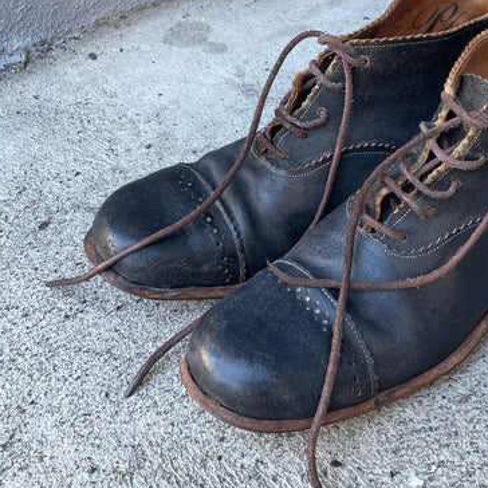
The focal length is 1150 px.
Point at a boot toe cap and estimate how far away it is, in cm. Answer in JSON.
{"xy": [272, 353], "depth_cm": 53.0}
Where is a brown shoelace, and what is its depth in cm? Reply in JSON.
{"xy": [264, 144], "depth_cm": 61.5}
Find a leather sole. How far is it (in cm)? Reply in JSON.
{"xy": [402, 386], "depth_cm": 56.0}
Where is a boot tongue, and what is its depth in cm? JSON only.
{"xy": [471, 102], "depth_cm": 58.5}
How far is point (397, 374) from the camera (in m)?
0.555
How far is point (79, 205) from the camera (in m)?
0.690
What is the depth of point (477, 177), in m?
0.564
